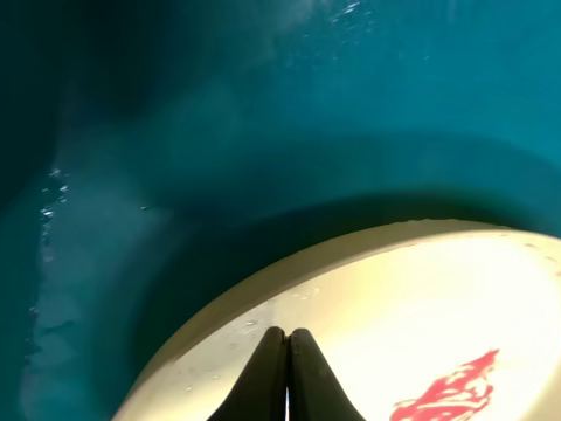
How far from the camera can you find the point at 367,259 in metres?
0.104

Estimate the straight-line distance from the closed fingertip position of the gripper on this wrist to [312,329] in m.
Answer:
0.021

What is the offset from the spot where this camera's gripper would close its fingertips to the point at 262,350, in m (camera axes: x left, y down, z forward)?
(0.005, -0.005, -0.017)

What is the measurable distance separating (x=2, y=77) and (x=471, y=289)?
0.426ft

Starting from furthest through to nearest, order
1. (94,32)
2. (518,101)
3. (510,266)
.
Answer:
(510,266) > (518,101) > (94,32)

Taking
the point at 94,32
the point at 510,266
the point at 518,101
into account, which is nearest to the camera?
the point at 94,32

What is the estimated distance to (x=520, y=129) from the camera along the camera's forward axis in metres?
0.096

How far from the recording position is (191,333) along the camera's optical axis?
0.347 feet

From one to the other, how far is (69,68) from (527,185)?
0.117 m

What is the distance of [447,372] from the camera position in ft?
0.452

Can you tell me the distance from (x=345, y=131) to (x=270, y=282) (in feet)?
0.143

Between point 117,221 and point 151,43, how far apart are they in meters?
0.042

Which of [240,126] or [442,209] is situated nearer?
[240,126]

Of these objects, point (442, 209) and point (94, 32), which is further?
point (442, 209)

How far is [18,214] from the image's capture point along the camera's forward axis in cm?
8.6

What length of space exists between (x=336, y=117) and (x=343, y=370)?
0.086m

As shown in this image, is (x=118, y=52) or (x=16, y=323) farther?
(x=16, y=323)

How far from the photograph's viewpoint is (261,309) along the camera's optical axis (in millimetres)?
107

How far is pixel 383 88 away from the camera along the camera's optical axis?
0.084 metres

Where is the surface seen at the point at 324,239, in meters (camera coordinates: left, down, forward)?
(-0.012, 0.008, 0.104)

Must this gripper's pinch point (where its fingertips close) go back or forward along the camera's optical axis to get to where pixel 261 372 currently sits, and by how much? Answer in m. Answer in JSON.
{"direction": "back", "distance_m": 0.026}

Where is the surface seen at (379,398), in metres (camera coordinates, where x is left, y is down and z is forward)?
(-0.037, 0.070, 0.139)

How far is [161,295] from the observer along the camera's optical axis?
10.5 centimetres

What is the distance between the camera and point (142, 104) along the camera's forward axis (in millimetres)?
78

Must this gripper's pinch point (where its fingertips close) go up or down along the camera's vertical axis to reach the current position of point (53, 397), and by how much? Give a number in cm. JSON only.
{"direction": "down", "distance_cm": 2.4}

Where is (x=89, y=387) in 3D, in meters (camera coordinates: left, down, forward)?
(0.060, 0.056, 0.119)

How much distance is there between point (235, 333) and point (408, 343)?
0.194 feet
